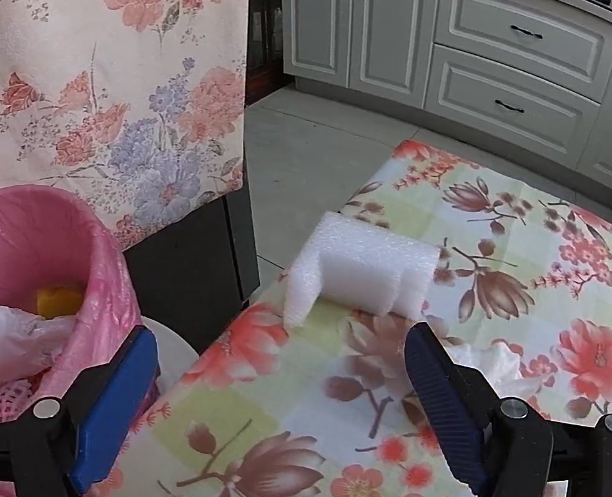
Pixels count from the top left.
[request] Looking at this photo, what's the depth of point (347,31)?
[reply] Around 151.9 centimeters.
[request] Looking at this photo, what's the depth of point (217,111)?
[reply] Around 55.6 centimeters.
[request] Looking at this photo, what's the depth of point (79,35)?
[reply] Around 31.1 centimeters.
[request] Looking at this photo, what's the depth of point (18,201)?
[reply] Around 25.0 centimeters.
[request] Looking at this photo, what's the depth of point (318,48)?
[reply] Around 166.1 centimeters.
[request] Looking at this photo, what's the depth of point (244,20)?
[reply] Around 49.9 centimeters.
